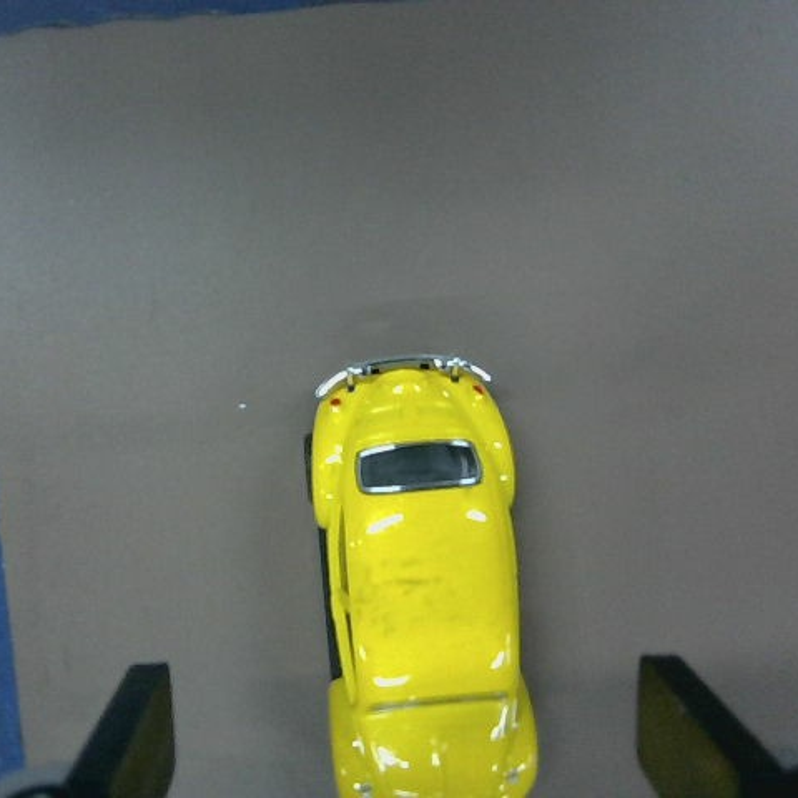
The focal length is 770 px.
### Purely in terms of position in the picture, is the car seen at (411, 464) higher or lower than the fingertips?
Higher

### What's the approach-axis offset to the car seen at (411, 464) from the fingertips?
0.9 cm

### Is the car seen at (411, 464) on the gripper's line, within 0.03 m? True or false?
False

